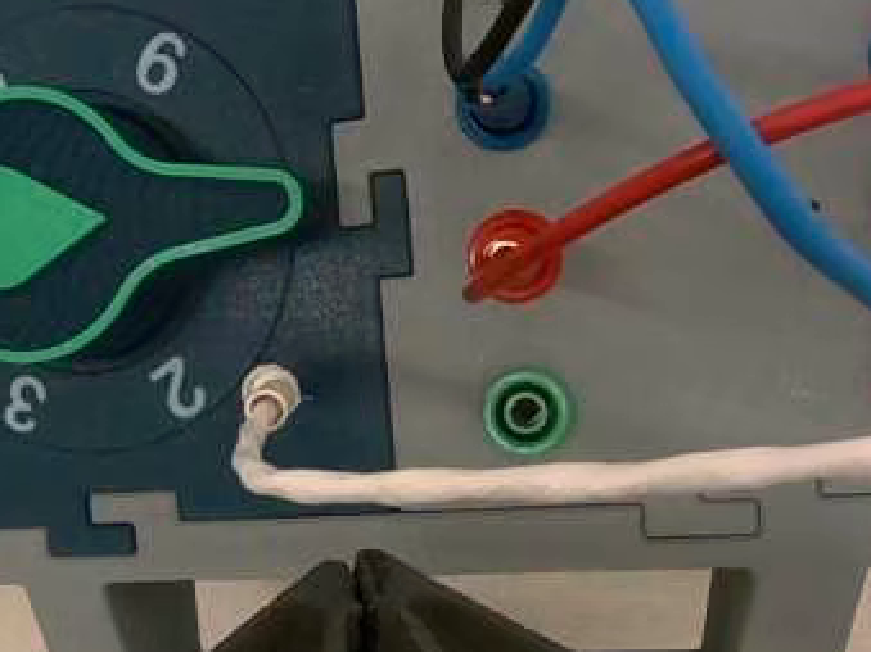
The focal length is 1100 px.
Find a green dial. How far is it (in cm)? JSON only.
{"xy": [47, 240], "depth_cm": 16.8}
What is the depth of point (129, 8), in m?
0.182
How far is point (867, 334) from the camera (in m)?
0.158
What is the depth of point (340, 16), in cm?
17.3
